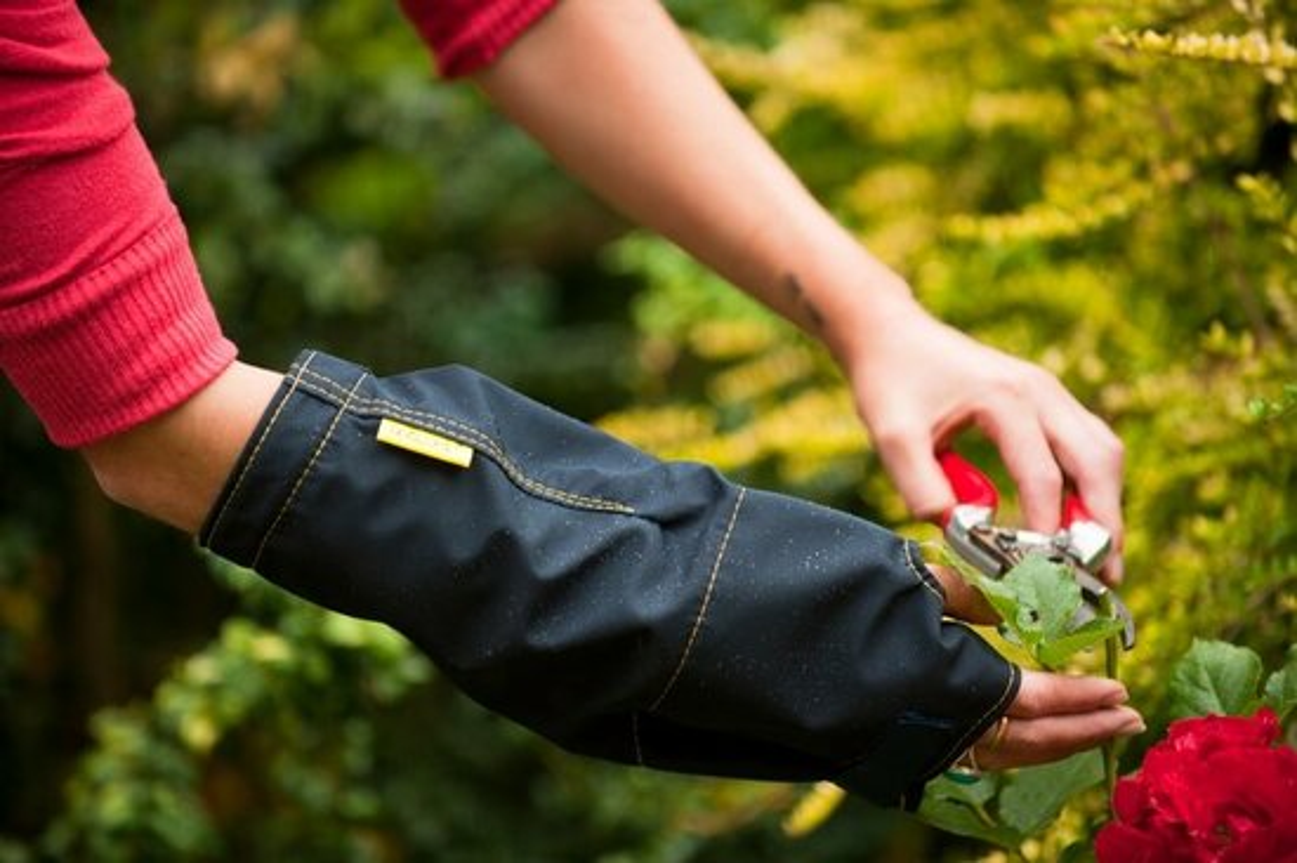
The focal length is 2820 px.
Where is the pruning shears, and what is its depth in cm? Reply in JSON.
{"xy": [1019, 543], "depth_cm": 118.9}
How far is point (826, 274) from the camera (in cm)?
132.4
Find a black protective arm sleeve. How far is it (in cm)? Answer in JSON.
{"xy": [611, 581], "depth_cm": 108.1}
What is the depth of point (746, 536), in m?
1.099
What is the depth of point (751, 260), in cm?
134.6
